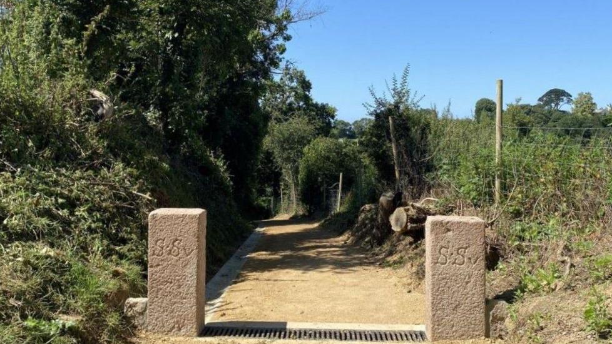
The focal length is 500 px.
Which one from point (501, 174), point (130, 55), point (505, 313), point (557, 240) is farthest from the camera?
point (130, 55)

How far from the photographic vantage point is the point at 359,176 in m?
14.7

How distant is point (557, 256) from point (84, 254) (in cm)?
489

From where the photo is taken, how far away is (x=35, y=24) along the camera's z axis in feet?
26.8

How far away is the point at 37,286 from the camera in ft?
13.9

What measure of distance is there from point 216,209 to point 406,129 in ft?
15.7

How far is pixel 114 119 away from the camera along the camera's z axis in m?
7.40

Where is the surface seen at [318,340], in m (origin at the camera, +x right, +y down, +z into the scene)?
(0.12, 1.55, 4.58)

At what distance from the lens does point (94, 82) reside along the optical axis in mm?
8125

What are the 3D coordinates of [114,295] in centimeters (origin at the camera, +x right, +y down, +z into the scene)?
(-185, 119, 477)

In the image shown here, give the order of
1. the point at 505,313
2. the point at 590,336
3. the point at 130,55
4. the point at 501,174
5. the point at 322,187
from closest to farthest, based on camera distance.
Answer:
the point at 590,336 → the point at 505,313 → the point at 501,174 → the point at 130,55 → the point at 322,187

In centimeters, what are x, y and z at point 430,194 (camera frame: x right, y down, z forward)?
(230, 42, 924)

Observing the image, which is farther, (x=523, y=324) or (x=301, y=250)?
(x=301, y=250)

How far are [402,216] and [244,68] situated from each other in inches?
412

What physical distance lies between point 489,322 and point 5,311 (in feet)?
13.3

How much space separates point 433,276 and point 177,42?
776 cm

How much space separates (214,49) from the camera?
1059 cm

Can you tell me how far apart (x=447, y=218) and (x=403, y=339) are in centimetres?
119

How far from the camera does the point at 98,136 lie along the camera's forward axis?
271 inches

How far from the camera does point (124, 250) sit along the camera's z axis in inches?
225

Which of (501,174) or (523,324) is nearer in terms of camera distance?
(523,324)

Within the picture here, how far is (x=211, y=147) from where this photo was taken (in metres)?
16.8

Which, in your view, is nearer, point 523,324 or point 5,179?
point 523,324
